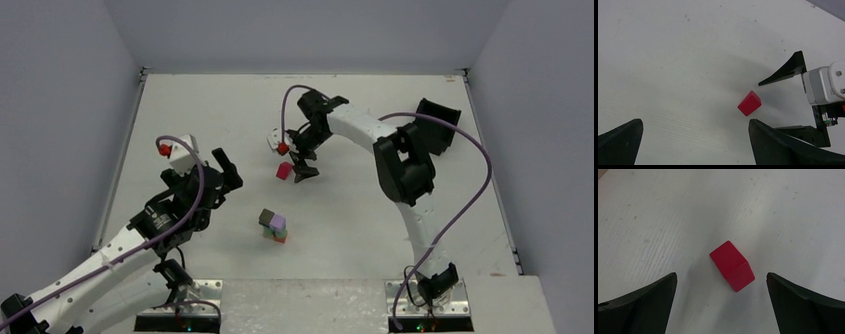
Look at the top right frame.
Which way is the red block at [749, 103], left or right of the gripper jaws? Right, judging by the image.
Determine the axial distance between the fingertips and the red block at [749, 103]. 16.4 cm or so.
